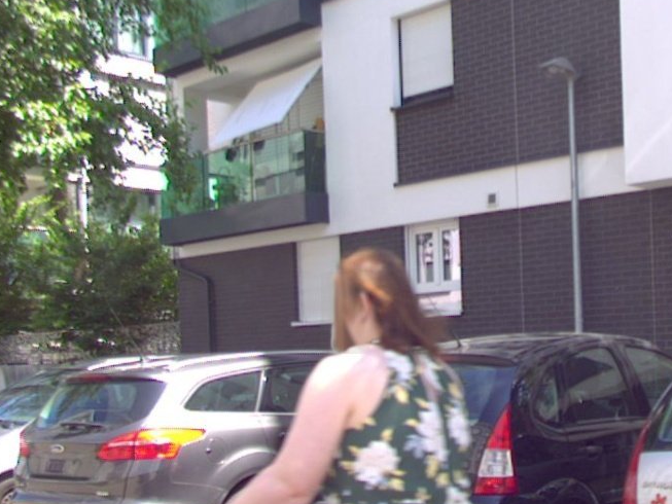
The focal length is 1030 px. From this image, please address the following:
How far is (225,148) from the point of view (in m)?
19.7

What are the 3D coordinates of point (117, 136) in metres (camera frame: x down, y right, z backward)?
(-1.14, -2.20, -11.21)

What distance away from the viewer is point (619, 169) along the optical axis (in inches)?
464

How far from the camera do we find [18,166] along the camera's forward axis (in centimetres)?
1172

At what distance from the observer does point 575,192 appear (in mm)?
12085

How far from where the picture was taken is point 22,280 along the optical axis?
24.6 meters

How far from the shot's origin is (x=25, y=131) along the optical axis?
36.6ft

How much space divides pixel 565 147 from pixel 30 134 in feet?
19.7

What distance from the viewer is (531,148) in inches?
505

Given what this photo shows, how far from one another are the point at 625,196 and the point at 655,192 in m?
0.40

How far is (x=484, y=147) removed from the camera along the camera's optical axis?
13355 mm

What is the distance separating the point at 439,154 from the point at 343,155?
1868 mm

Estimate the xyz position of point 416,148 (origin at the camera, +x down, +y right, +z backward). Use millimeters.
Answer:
(-1365, 1156, -14300)

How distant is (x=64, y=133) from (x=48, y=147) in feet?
1.56

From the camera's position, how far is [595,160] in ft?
39.5

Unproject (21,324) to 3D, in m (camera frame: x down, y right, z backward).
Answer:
(1.70, -7.20, -25.08)

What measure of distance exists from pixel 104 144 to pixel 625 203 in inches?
226
